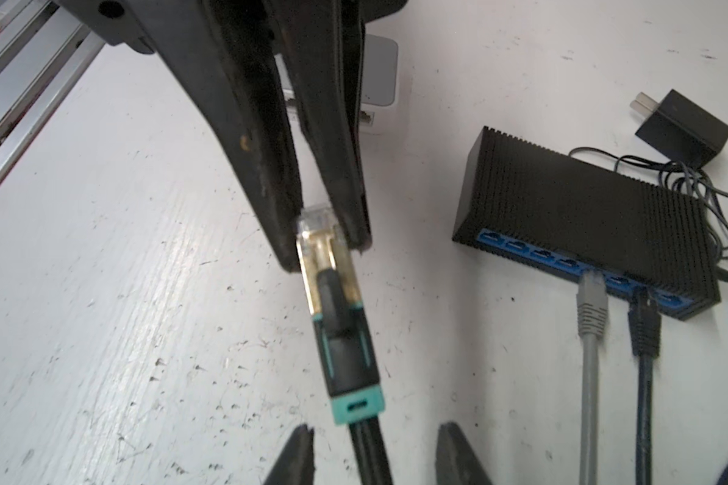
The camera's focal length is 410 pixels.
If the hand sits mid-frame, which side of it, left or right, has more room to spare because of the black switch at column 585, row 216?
Left.
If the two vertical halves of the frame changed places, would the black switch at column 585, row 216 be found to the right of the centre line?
No.
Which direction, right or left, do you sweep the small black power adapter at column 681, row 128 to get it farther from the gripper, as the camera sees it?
Right.
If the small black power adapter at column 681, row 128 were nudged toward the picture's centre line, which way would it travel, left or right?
Left.
